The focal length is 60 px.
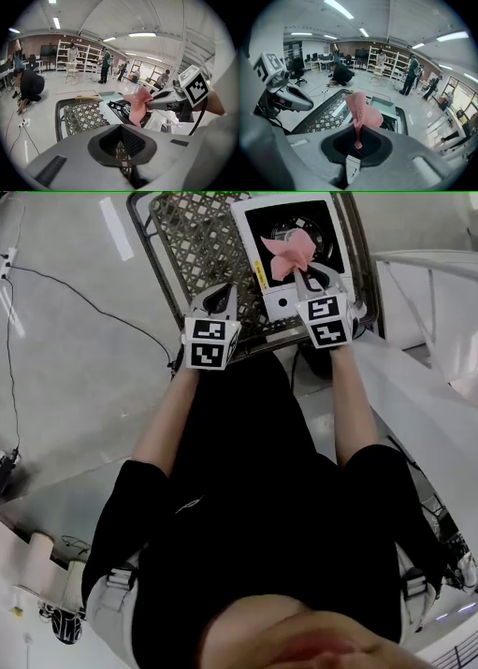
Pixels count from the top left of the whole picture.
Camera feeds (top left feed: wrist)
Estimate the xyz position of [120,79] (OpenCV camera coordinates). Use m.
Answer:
(0.048, -1.225, 4.152)

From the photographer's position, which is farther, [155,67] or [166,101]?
[155,67]

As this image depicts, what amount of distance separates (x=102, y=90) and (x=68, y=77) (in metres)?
1.933

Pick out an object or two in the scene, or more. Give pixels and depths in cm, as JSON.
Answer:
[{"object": "cloth", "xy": [136, 108], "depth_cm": 20.1}]

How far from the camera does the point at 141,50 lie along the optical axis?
3.618 meters

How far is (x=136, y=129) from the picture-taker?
0.264ft

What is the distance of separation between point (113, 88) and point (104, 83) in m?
0.554

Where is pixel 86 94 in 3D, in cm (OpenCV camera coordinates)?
(-100.9, -4.8, 155.6)

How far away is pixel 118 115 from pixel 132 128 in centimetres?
18.0

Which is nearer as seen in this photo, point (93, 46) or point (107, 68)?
point (107, 68)

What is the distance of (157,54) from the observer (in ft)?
10.067

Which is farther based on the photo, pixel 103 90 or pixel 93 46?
pixel 93 46

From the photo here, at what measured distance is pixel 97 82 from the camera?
2.657 meters

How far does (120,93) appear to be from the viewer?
68.3 cm

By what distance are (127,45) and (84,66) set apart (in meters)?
3.715

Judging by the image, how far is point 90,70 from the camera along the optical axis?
3.803 meters

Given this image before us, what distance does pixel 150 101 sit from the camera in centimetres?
18.1

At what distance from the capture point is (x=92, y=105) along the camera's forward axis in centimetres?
37.4
